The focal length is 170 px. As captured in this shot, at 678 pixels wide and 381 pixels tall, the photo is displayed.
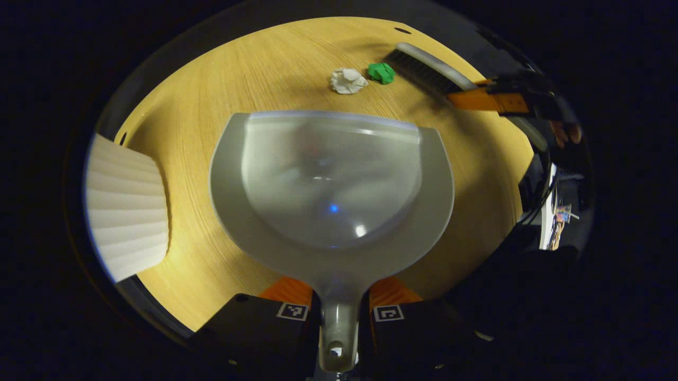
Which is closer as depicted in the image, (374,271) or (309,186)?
(374,271)

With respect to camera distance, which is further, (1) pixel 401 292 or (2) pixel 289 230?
(2) pixel 289 230

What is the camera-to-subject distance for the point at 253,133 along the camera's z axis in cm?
14.1

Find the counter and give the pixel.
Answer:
[222,84]

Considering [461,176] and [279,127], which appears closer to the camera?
[279,127]

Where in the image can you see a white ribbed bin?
[124,206]

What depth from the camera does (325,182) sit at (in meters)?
0.151

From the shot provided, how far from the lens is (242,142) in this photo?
13.8 cm

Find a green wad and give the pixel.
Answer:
[382, 72]

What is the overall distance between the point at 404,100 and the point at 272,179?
0.203m

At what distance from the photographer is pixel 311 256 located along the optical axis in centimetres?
12.4

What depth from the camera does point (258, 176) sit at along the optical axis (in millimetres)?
144

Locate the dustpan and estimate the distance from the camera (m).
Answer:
(331, 185), 0.151 m

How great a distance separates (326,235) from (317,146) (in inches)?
3.55

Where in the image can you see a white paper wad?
(347, 81)

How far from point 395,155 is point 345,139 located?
0.167ft

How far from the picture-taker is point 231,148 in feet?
0.409

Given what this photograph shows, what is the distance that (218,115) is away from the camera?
0.152 metres

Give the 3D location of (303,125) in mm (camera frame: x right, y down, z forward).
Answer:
(-32, -72, 143)

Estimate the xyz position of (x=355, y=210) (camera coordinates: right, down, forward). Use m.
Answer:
(0.015, 0.017, 0.149)

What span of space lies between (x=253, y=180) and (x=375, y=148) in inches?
4.68

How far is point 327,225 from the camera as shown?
145 mm
